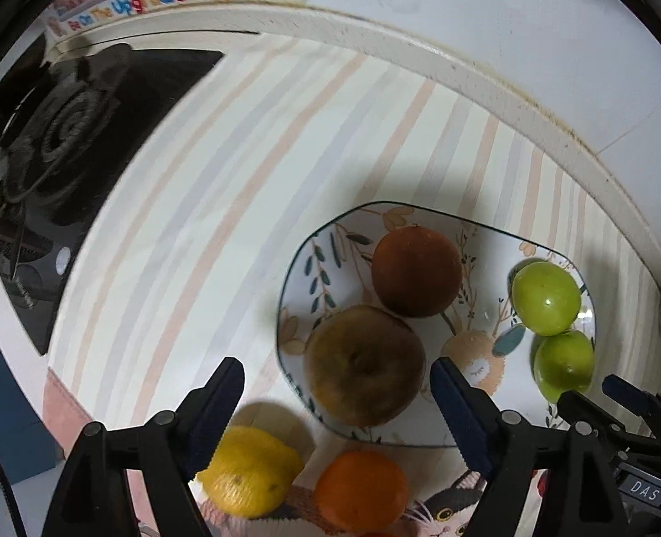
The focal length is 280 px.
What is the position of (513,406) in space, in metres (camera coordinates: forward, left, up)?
(0.171, -0.149, -0.111)

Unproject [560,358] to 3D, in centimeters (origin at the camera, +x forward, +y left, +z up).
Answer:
(14.1, -16.3, -6.1)

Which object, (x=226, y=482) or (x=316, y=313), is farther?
(x=316, y=313)

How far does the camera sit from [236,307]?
191 mm

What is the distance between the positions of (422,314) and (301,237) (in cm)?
10.2

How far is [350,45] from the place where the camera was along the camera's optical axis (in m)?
0.24

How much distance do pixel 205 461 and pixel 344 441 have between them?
0.441 ft

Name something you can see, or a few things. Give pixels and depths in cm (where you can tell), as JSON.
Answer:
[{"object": "dark orange fruit", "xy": [417, 271], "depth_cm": 14.2}, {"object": "lemon", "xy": [248, 472], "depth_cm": 11.8}, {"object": "brown apple", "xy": [364, 366], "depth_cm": 12.2}, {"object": "black gas stove", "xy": [60, 156]}, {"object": "patterned plate", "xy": [471, 243], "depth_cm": 18.7}]

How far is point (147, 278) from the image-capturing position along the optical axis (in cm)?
19.2

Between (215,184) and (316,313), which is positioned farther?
(215,184)

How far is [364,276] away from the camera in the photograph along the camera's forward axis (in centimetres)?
18.9

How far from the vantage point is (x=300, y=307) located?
172 mm

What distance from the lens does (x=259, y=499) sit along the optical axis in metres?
0.11

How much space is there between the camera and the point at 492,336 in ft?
0.61

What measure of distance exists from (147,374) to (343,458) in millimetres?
163

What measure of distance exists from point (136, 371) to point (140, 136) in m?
0.23

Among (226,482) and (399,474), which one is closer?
(226,482)

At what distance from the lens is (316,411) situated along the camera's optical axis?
0.498 ft
